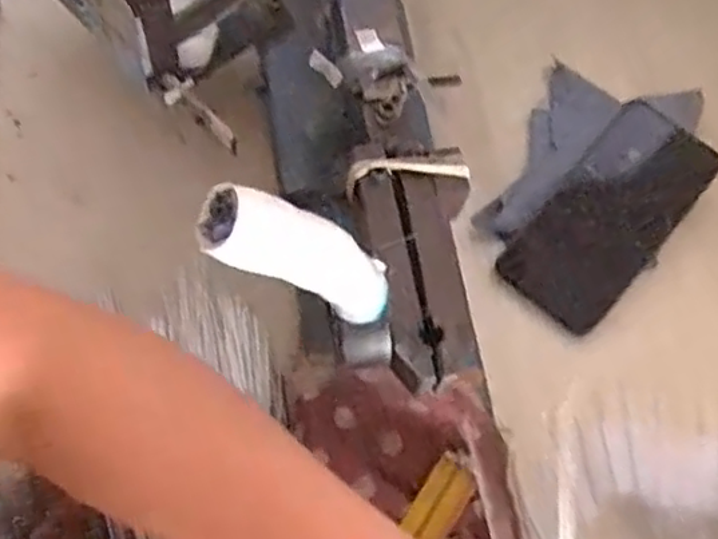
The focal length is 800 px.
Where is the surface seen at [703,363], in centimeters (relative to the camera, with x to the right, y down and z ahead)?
(21.7, 5.9, 51.3)

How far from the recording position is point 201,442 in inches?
12.06

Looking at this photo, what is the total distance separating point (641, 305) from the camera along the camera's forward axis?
1.739 ft

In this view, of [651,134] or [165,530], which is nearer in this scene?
[165,530]

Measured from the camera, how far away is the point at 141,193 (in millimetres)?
552

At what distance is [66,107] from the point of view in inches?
21.92

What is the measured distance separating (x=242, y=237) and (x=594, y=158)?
36.4 cm

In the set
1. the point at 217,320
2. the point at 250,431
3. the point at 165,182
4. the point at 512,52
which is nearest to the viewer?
the point at 250,431

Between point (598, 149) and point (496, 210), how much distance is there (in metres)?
0.087

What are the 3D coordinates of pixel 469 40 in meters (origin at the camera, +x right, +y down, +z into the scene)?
(0.083, -0.172, 0.609)

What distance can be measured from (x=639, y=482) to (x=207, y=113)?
1.105 feet

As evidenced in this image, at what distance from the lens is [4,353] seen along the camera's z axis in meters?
0.276

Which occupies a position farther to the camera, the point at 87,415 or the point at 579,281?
the point at 579,281

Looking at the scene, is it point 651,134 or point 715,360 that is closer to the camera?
point 715,360

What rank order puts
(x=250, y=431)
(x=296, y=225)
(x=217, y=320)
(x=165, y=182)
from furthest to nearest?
(x=165, y=182) → (x=217, y=320) → (x=250, y=431) → (x=296, y=225)

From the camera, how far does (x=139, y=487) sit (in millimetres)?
301

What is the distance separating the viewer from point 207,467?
0.307 metres

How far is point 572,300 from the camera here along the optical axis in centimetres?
52.5

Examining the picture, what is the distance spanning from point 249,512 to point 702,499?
0.943 feet

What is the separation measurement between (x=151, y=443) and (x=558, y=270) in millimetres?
316

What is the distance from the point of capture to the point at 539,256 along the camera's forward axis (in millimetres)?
529

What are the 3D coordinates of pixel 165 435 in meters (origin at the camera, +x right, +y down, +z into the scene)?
(-0.074, 0.063, 0.301)

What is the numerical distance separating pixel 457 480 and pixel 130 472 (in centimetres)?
18.3
